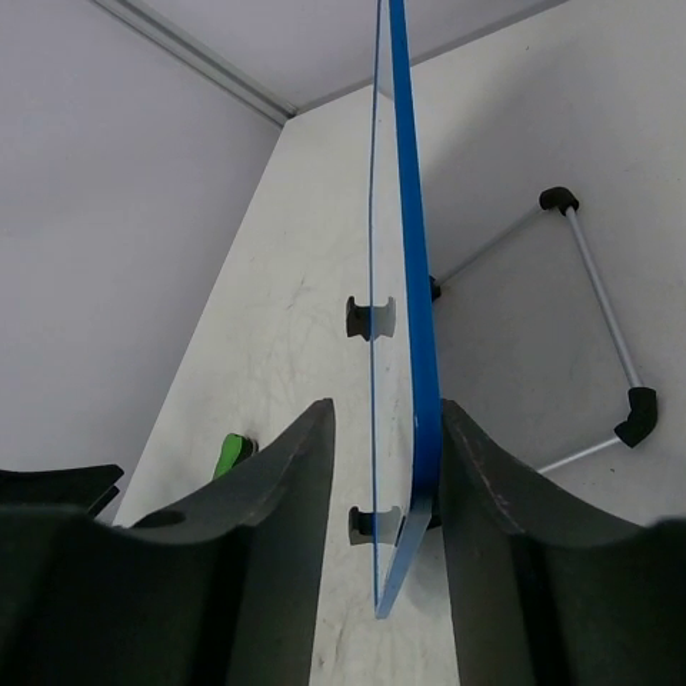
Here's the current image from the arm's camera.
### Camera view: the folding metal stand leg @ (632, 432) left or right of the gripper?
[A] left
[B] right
[B]

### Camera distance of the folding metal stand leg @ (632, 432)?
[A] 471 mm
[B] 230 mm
[B]

